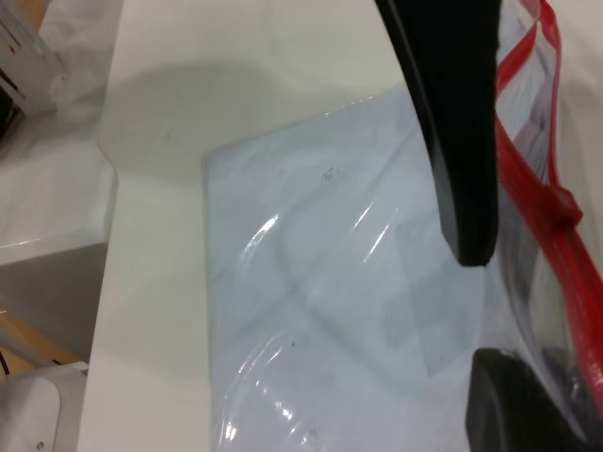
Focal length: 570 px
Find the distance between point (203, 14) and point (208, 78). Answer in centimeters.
9.1 centimeters
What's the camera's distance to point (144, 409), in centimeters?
30.0 centimeters
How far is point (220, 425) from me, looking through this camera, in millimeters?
282 millimeters
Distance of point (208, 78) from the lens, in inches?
17.5 inches
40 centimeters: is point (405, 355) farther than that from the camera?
no
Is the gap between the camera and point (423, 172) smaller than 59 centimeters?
yes
